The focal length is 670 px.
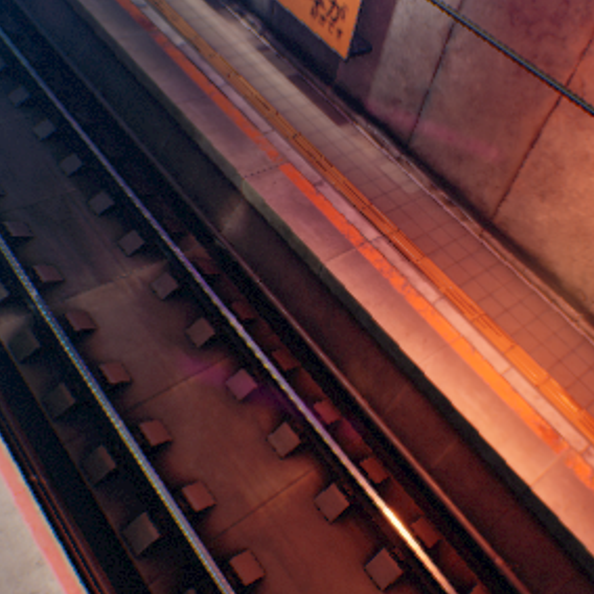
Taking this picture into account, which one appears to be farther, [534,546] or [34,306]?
[34,306]

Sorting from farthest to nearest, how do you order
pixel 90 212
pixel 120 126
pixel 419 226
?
pixel 120 126 > pixel 90 212 > pixel 419 226

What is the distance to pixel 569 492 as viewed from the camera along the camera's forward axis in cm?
798

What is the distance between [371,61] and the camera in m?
11.0

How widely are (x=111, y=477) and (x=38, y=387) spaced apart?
159 cm

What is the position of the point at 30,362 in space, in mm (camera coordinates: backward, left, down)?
(-9282, 3442, 814)

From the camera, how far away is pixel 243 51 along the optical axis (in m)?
12.6

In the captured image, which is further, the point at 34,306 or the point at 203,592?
the point at 34,306

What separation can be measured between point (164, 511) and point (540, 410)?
4828 mm

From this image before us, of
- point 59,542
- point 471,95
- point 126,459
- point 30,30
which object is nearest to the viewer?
point 59,542

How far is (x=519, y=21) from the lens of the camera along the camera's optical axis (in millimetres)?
8507

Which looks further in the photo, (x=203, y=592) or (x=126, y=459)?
(x=126, y=459)

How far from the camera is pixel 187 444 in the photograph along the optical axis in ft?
29.3

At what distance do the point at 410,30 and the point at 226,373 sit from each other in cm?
592

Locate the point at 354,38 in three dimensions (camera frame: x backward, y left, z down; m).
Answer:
(-10.25, -0.93, -4.11)

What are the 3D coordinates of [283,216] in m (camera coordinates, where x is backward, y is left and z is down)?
(-10.03, 0.17, -1.24)

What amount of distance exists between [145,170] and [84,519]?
6175 mm

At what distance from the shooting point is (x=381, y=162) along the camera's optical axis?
36.9 ft

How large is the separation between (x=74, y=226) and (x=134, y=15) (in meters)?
4.62

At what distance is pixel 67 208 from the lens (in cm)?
1105

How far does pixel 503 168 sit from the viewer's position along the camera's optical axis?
975cm

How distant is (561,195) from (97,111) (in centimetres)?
868

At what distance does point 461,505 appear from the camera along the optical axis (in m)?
8.80
